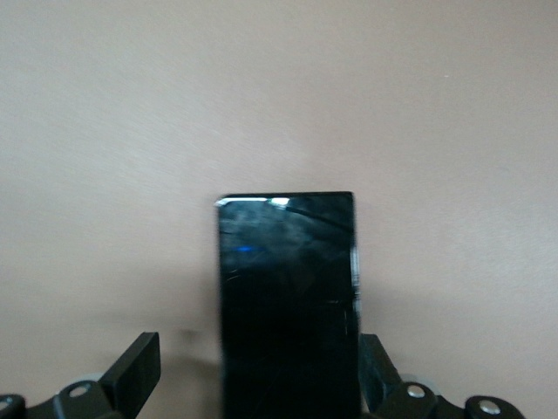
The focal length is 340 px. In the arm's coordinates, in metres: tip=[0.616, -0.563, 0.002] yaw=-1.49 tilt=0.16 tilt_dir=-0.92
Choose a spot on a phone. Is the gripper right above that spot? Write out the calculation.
Phone: pixel (288, 298)
Where the gripper would land: (260, 341)
Error right in the image ≈ 0.014 m
Error up in the image ≈ 0.022 m
Image right, in the arm's axes = (cos(yaw), sin(yaw)) = (cos(-1.49), sin(-1.49)) = (0.081, -0.997)
Image up, in the arm's axes = (-sin(yaw), cos(yaw)) = (0.997, 0.081)
Move = error right * image right + error up * image up = 0.014 * (0.081, -0.997) + 0.022 * (0.997, 0.081) = (0.023, -0.012) m
New position = tip + move = (0.616, -0.563) + (0.023, -0.012) = (0.639, -0.575) m
Length of the move = sqrt(0.023^2 + (-0.012)^2) = 0.026 m
Lined up (within 0.02 m)? 0.026 >= 0.02, so no
